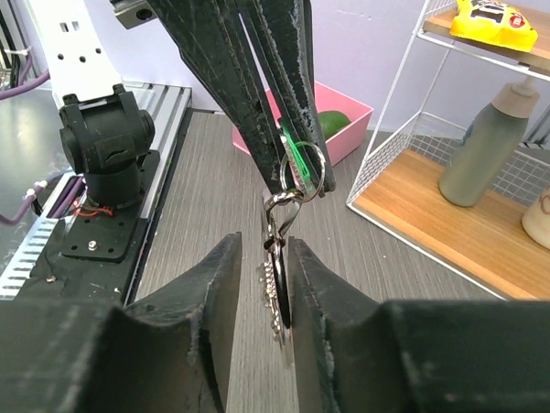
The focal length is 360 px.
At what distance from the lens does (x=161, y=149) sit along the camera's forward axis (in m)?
0.541

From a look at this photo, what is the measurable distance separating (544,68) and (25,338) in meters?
0.389

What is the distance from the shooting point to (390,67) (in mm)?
627

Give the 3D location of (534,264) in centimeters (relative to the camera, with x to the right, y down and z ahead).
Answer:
(33.0, 7.3, 45.6)

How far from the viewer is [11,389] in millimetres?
29

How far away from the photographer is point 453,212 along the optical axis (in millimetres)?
506

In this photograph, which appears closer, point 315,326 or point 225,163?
point 315,326

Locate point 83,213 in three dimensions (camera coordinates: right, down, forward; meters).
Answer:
(-0.231, 0.009, 0.426)

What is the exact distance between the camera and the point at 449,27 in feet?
1.062

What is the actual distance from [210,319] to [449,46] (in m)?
0.352

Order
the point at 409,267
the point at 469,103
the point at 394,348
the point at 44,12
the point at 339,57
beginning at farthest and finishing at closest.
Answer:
the point at 469,103, the point at 339,57, the point at 409,267, the point at 44,12, the point at 394,348

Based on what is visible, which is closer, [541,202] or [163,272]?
[163,272]

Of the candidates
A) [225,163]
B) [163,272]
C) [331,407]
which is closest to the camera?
[331,407]

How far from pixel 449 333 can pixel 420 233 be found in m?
0.473

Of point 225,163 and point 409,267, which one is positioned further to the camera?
point 225,163

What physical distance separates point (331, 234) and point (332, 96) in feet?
0.852

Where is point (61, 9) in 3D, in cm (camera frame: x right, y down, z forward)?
(-19.4, -17.9, 31.7)

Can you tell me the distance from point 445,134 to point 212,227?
0.482 meters

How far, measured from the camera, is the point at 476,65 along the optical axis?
624 mm

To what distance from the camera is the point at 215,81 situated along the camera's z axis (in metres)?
0.097

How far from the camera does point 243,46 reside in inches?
3.66

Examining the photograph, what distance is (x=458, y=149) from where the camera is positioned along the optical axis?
49.3cm

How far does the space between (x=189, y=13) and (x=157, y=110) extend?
0.571 metres
